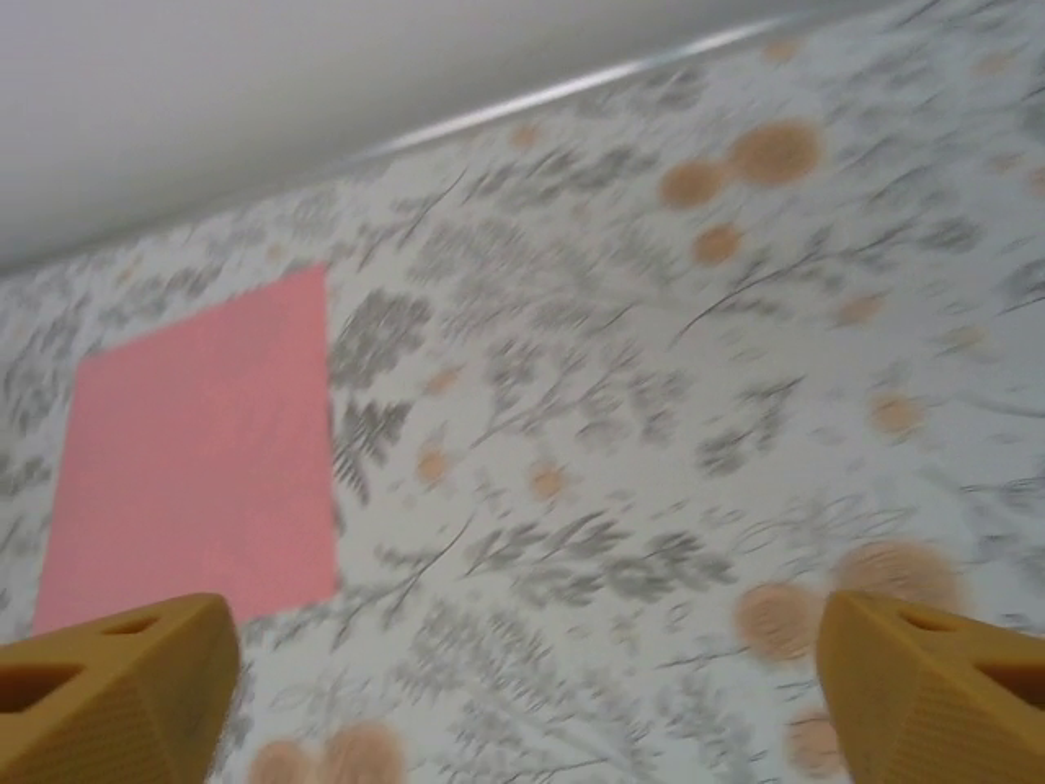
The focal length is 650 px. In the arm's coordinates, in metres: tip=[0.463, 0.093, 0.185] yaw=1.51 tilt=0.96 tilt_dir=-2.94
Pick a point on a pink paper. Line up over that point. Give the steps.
Pink paper: at (193, 482)
Going straight down, the gripper lands at: (689, 672)
Gap right in the picture ≈ -0.255 m
Gap up in the picture ≈ 0.101 m
Picture right, in the arm's axes = (cos(yaw), sin(yaw)) = (cos(1.51), sin(1.51)) = (0.061, 0.998)
Picture up, in the arm's axes = (-sin(yaw), cos(yaw)) = (-0.998, 0.061)
Move = gap right × picture right + gap up × picture up = -0.255 × (0.061, 0.998) + 0.101 × (-0.998, 0.061) = (-0.116, -0.248) m
Target = tip + move = (0.463, 0.093) + (-0.116, -0.248) = (0.347, -0.155) m
Distance to move = √((-0.116)² + (-0.248)²) = 0.274 m
Lined up before moving (within 0.02 m)? 0.274 ≥ 0.02, so no
